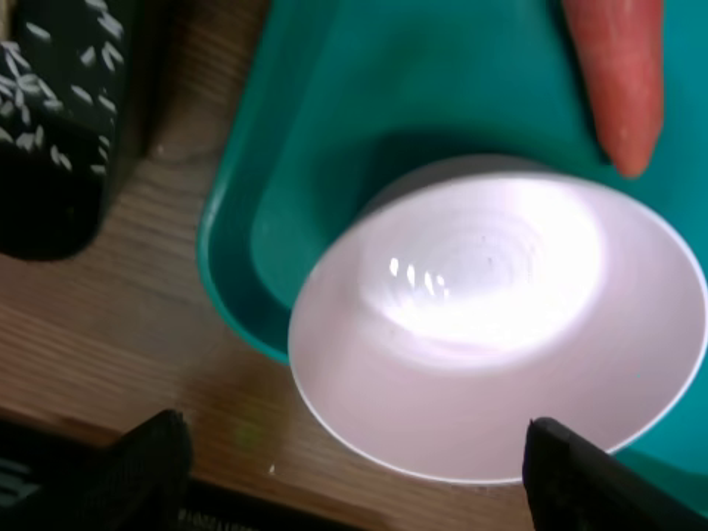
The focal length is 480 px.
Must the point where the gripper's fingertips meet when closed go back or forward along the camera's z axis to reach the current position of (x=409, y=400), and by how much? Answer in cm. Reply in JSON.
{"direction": "forward", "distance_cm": 8.5}

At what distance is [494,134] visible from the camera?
0.152m

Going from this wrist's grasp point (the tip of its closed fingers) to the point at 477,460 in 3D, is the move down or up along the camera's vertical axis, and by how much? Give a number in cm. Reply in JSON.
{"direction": "down", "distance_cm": 3.7}

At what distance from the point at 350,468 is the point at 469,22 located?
8.65 inches

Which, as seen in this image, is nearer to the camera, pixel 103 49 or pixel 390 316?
pixel 103 49

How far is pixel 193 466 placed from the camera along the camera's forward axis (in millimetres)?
268

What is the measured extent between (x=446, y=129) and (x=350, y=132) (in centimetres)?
3.1

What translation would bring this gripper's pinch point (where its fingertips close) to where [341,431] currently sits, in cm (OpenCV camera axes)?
(-0.4, 2.1, 6.5)

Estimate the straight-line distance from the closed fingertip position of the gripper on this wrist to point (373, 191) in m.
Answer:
0.093

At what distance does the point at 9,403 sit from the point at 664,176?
1.027 ft

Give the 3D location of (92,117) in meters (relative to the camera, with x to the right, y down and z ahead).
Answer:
(-0.088, -0.050, 0.160)

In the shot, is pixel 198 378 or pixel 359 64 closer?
pixel 359 64

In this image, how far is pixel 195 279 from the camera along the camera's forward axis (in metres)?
0.198

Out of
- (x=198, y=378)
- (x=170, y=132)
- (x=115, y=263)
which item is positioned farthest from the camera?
(x=198, y=378)

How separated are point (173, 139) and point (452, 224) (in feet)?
0.327

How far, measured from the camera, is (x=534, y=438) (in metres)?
0.093

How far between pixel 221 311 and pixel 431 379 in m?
0.084

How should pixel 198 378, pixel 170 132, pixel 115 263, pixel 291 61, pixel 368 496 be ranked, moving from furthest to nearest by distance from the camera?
pixel 368 496 > pixel 198 378 > pixel 115 263 > pixel 170 132 > pixel 291 61

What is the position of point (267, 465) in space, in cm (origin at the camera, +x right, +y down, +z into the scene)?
(-4.7, 11.0, 26.3)

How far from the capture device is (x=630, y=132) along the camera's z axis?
132 mm

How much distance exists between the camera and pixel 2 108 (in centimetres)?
15.8

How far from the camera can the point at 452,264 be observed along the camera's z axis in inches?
6.66

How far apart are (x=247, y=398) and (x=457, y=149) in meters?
0.156

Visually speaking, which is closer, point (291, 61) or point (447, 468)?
point (291, 61)

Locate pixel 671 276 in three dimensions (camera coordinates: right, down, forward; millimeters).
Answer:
(87, 3, 129)

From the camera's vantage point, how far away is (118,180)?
0.461 ft

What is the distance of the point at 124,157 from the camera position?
0.460 ft
